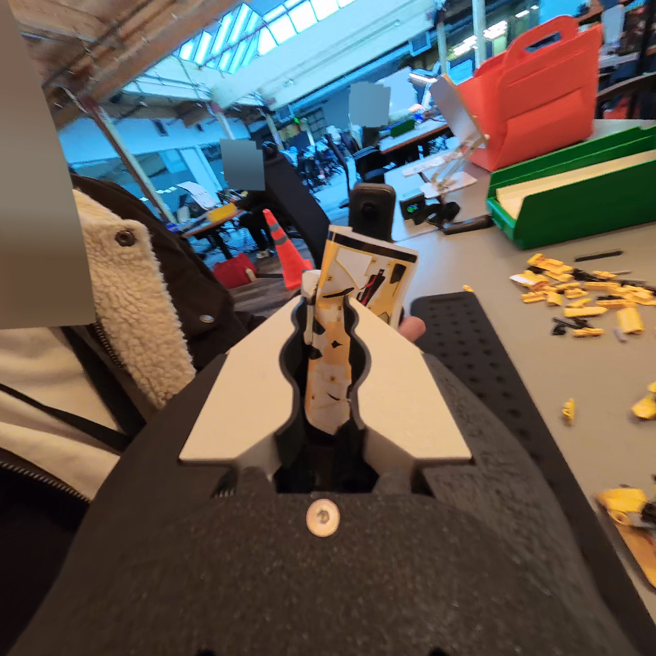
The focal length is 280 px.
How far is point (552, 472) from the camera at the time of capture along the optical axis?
21.6 cm

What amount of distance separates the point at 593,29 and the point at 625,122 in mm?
303

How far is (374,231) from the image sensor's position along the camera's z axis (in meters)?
0.274

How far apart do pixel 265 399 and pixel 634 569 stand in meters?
0.272

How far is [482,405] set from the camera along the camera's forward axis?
0.075 m

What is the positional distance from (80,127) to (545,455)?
7.194 m

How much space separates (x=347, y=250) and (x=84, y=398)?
0.240 m

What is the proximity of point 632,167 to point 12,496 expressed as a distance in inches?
29.08

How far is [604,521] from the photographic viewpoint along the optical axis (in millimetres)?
198

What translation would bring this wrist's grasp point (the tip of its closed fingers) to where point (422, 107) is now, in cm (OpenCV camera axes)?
(112.4, -261.1, 311.9)

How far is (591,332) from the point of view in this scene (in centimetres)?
31.7

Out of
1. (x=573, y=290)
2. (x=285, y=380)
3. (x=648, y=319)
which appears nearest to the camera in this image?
(x=285, y=380)

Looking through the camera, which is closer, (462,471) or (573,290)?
(462,471)

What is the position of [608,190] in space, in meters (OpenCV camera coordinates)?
(0.429, -0.210, 0.421)

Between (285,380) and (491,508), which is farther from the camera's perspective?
(285,380)

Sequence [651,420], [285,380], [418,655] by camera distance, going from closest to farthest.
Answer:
[418,655] → [285,380] → [651,420]

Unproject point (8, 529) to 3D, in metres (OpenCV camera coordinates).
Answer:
(-0.172, 0.109, 0.148)

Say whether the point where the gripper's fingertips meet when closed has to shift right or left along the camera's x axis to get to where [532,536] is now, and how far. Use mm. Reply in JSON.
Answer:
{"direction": "right", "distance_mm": 38}

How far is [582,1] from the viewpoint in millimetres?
3668

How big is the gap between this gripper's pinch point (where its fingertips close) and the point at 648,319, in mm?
398

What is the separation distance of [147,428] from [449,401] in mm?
80

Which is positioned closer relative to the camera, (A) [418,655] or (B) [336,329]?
(A) [418,655]

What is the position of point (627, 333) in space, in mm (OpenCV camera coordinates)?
(333, 6, 306)

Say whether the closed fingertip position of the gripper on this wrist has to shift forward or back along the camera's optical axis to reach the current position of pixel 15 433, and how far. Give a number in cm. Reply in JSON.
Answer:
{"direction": "forward", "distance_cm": 2.2}

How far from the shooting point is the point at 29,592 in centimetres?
14.3

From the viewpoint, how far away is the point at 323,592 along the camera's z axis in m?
0.041

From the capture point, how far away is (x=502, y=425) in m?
0.070
